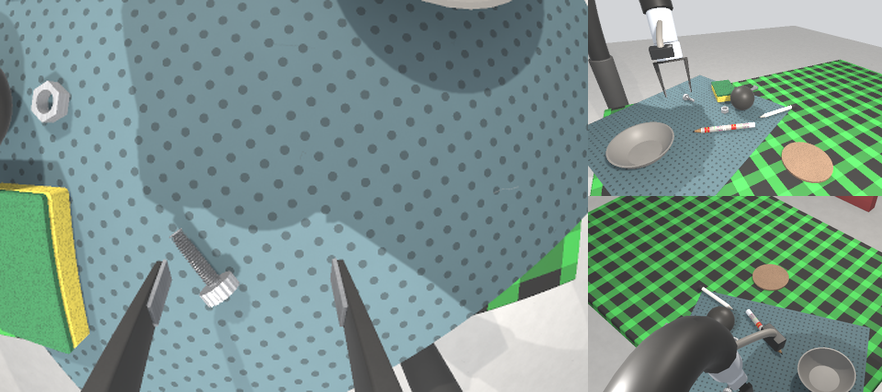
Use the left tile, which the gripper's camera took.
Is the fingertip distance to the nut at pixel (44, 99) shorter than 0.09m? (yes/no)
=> no
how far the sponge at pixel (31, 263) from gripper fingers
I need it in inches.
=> approx. 4.7in
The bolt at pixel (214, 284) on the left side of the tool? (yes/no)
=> yes
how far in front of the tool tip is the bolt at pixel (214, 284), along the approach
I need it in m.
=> approx. 0.015m
